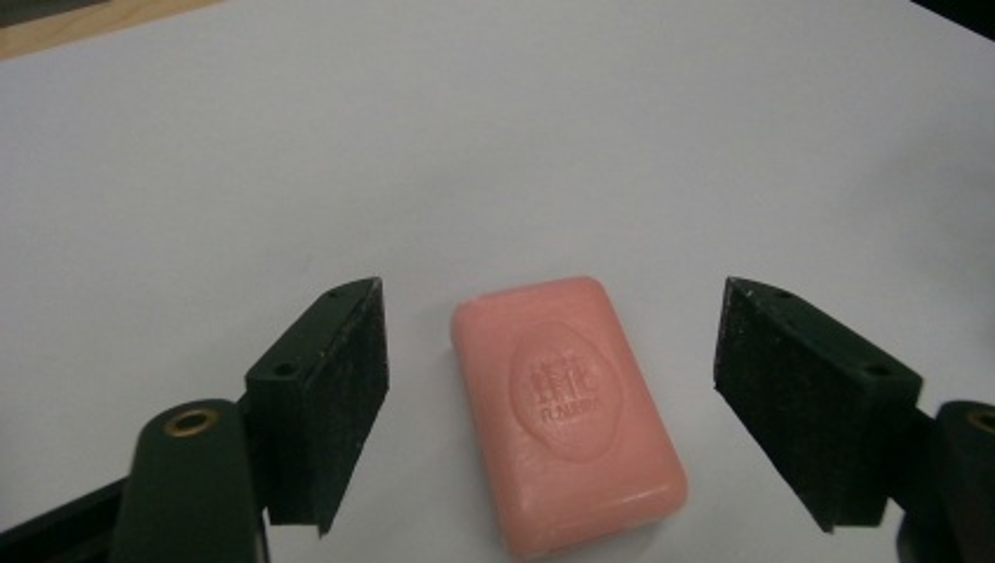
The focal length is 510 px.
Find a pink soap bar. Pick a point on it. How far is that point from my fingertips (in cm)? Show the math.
Where the fingertips would meet: pixel (541, 315), depth ≈ 11.4 cm
Pink soap bar: pixel (585, 475), depth ≈ 13.6 cm
Forward = object depth − fingertip depth = 13.6 − 11.4 = 2.2 cm
Right of the fingertips ≈ 1.4 cm
Down from the fingertips ≈ 4.4 cm
Distance = √(forward² + right² + down²) = √(2.2² + 1.4² + 4.4²) = 5.1 cm
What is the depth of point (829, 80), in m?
0.284
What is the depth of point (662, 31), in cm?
30.1
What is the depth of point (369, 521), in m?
0.151
